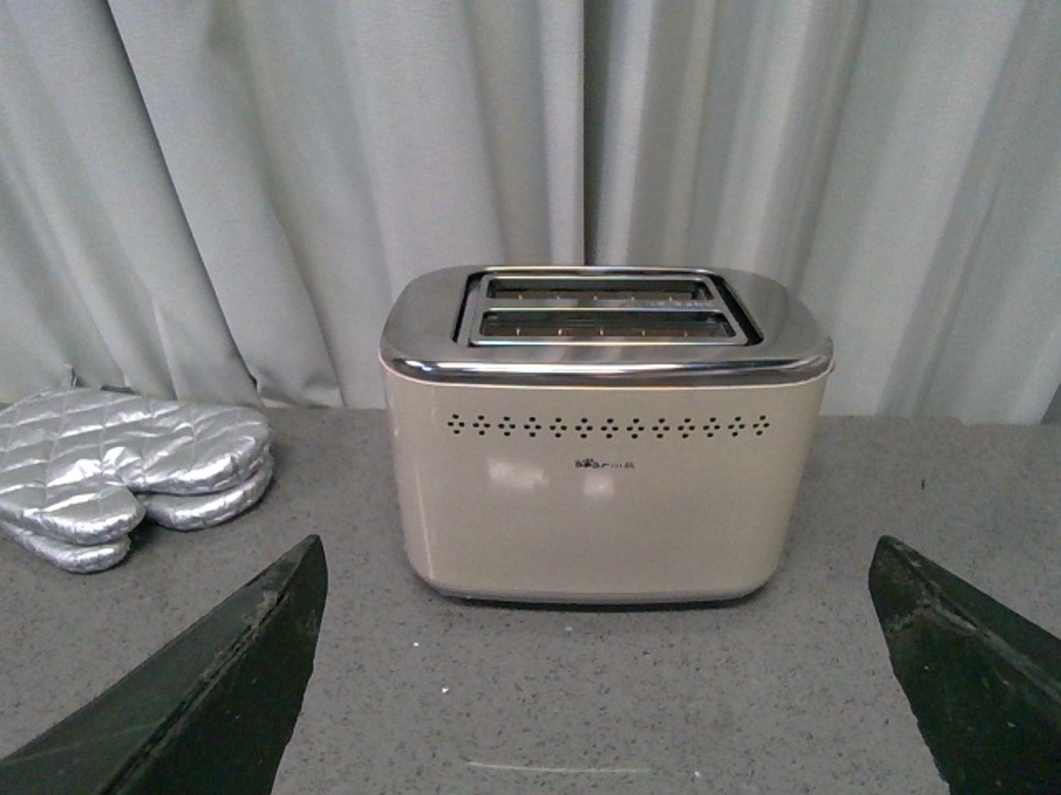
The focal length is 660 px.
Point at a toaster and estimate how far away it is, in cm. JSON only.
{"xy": [602, 426], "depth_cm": 34.2}
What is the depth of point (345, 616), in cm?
42.2
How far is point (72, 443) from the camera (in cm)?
52.5
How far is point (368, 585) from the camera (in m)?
0.45
